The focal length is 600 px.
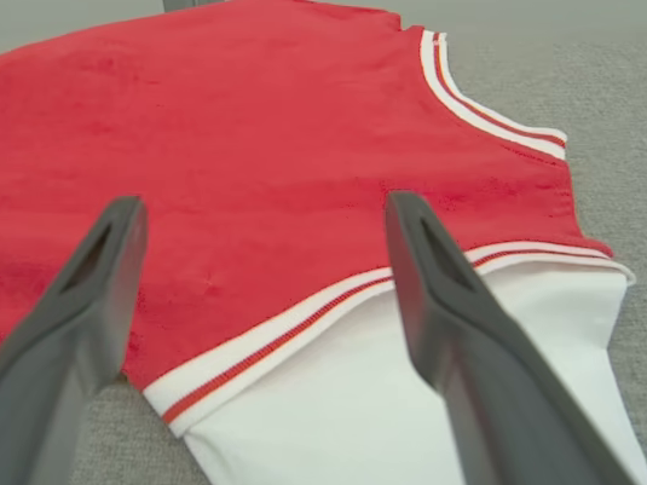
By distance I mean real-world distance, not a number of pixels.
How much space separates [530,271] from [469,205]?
0.04 metres

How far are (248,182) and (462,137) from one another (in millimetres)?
106

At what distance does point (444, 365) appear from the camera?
0.281 feet

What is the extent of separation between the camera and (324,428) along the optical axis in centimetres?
18.7

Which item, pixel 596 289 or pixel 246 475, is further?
pixel 596 289

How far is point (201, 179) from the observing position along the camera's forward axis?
0.789 ft

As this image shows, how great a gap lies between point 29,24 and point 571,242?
2.220 feet

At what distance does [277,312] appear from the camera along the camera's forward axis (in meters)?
0.20

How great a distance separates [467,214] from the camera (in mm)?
249

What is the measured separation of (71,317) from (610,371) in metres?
0.18

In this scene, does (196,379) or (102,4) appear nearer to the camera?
(196,379)

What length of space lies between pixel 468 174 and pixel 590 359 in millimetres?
86

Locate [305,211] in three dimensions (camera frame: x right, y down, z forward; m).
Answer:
(-0.007, -0.013, 0.239)

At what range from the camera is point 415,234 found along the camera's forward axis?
98 millimetres

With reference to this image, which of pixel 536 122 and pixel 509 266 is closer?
pixel 509 266

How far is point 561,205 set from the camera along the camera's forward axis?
0.26 meters

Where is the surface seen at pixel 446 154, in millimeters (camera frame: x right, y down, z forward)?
(54, -39, 270)

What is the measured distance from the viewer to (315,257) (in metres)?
0.22

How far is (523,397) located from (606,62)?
343 millimetres

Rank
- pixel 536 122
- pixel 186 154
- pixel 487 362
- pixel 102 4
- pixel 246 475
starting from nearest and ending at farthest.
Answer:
pixel 487 362, pixel 246 475, pixel 186 154, pixel 536 122, pixel 102 4

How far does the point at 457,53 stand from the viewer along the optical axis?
363mm

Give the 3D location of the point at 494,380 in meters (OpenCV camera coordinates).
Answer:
(0.020, 0.016, 0.077)

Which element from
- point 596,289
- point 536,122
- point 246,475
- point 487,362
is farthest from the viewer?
point 536,122
